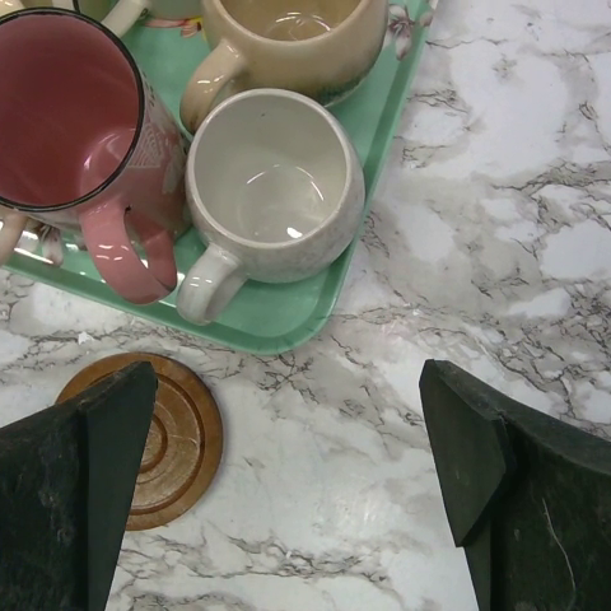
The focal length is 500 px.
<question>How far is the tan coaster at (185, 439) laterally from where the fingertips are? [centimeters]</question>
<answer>7.0cm to the left, roughly.</answer>
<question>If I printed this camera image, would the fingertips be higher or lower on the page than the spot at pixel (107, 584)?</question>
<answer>In the camera image, the fingertips appear higher than the spot at pixel (107, 584).</answer>
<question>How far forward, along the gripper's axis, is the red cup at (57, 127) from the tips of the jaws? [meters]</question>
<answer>Close to 0.165m.</answer>
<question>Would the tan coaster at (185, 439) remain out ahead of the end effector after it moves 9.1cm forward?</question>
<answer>no</answer>
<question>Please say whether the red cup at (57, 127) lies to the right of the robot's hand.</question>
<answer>no</answer>
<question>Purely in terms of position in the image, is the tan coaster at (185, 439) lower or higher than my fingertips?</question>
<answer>In the image, the tan coaster at (185, 439) appears lower than the fingertips.</answer>
